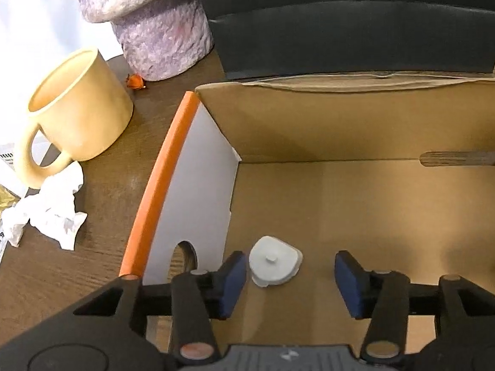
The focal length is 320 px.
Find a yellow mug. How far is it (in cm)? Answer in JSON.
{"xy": [81, 107], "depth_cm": 22.9}
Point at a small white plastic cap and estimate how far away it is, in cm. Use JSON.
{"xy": [274, 260], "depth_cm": 17.4}
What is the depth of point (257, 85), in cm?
16.2
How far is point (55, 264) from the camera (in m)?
0.209
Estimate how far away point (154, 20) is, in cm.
25.7
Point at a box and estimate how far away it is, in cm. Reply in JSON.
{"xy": [326, 165], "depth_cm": 21.3}
